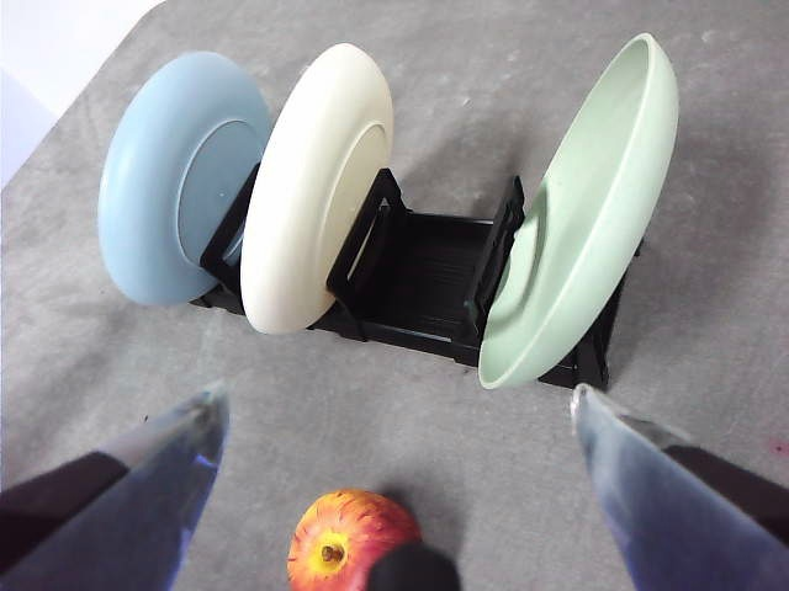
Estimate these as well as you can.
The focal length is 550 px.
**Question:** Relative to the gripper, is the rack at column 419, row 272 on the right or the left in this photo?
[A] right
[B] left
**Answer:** [A]

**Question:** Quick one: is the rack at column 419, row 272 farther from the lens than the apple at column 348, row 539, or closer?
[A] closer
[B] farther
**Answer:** [B]

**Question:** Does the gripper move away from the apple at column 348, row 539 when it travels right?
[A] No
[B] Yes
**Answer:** [B]

